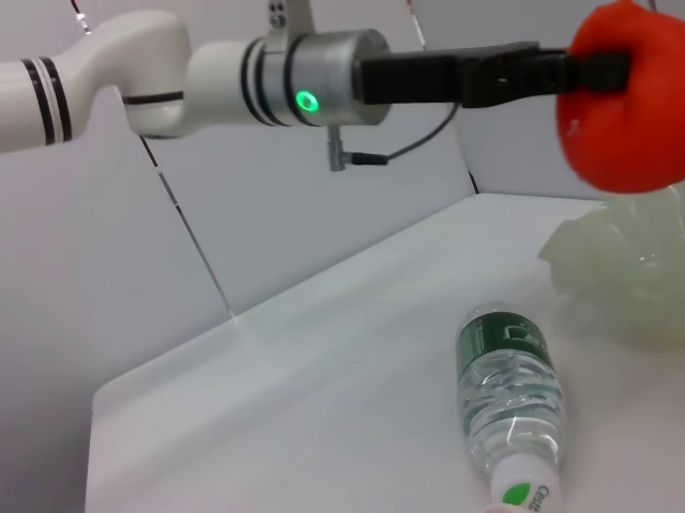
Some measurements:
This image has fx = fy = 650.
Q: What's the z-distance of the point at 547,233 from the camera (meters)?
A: Somewhere near 0.717 meters.
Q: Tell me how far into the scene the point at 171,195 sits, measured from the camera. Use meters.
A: It's roughly 0.850 meters from the lens.
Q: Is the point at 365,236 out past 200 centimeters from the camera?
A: Nope
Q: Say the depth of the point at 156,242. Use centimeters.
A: That's 85.2 centimeters.
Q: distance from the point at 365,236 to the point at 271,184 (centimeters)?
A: Close to 15.9 centimeters.
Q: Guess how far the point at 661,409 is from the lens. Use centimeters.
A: That's 38.3 centimeters.
